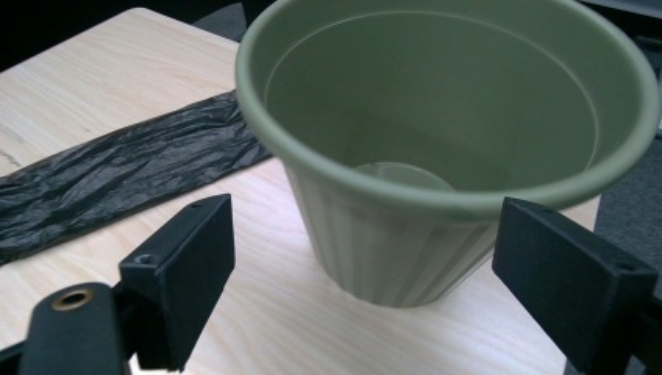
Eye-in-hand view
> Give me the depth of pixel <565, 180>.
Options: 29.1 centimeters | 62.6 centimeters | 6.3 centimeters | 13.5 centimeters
13.5 centimeters
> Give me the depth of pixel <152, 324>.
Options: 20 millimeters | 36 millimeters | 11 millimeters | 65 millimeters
65 millimeters
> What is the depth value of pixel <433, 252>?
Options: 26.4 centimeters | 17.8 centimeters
17.8 centimeters
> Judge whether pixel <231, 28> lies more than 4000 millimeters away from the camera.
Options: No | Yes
No
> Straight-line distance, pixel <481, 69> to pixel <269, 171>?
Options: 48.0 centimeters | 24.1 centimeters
24.1 centimeters
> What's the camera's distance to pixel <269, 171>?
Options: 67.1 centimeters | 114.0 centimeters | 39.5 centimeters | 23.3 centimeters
39.5 centimeters
